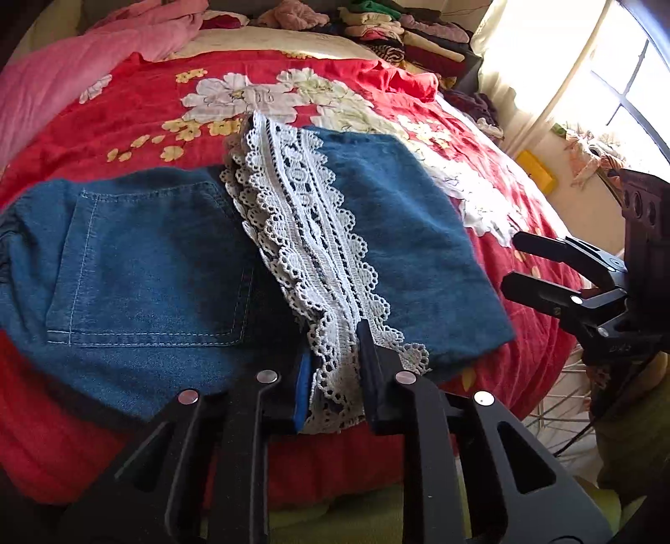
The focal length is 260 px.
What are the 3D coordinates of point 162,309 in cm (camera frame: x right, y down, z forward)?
(-7.7, 1.9, 9.6)

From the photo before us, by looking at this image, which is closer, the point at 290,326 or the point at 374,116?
the point at 290,326

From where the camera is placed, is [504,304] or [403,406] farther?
[504,304]

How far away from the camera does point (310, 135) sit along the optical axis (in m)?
0.191

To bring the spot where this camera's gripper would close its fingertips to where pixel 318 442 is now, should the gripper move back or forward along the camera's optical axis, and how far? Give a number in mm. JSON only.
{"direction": "back", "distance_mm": 19}

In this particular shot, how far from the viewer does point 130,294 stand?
90 millimetres

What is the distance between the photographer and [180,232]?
0.126 meters

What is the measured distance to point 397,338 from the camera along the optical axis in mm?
132

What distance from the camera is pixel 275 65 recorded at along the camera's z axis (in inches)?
12.87

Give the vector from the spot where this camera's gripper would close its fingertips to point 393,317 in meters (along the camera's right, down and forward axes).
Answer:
(0.033, -0.006, 0.011)

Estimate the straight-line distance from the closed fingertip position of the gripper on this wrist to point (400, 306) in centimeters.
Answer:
4.4

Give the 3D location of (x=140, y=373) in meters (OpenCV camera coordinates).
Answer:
(-0.077, 0.042, 0.074)

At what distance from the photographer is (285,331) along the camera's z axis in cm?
11.8

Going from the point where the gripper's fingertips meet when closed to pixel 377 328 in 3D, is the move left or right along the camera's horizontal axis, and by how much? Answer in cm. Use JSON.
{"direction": "right", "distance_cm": 2.3}

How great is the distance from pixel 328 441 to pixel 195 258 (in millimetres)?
119

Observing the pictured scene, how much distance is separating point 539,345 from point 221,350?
0.896ft

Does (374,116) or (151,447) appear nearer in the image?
(151,447)

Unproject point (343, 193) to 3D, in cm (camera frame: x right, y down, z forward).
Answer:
(0.6, -5.1, 17.3)

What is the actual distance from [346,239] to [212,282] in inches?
3.13

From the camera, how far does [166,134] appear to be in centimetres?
19.1

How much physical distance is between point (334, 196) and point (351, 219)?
0.066 feet

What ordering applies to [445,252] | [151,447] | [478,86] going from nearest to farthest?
[151,447]
[445,252]
[478,86]

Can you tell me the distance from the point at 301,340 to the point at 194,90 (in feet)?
1.116

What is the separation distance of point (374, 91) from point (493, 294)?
423 millimetres

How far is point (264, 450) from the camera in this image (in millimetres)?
53

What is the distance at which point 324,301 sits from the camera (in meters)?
0.116

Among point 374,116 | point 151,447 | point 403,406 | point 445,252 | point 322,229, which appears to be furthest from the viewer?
point 374,116
